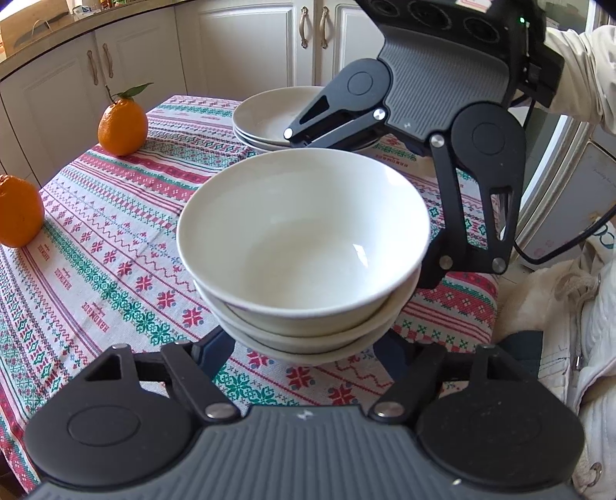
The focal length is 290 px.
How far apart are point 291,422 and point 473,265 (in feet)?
0.380

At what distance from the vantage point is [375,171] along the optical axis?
0.471ft

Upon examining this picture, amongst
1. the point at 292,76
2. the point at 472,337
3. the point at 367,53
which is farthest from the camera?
the point at 292,76

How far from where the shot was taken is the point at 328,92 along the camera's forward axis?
0.167m

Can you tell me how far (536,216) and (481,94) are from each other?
0.611 m

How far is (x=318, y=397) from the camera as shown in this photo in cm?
15.7

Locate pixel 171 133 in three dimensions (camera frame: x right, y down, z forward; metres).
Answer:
(-0.202, -0.189, 0.371)

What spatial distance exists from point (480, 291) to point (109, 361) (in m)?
0.241

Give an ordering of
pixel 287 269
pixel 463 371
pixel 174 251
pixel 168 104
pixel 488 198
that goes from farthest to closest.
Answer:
pixel 168 104 → pixel 174 251 → pixel 287 269 → pixel 488 198 → pixel 463 371

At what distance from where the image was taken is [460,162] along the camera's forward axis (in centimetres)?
12.3

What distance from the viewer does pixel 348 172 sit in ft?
0.502

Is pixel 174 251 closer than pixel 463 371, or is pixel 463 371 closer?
pixel 463 371

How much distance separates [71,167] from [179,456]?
0.481m

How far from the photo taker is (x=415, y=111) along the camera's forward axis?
0.134 meters

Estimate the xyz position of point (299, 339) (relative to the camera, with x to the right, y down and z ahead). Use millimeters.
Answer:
(-2, 28, 97)

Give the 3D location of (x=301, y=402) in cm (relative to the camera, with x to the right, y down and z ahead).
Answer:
(-0.2, 8.5, 15.6)

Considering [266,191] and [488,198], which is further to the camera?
[266,191]

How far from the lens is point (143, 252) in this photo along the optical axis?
22.4 cm

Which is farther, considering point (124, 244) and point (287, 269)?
point (124, 244)

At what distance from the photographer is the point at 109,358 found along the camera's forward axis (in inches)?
3.02

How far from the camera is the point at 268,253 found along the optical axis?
0.522 feet

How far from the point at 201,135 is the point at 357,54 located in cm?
61.0

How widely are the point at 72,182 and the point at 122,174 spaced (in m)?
0.097
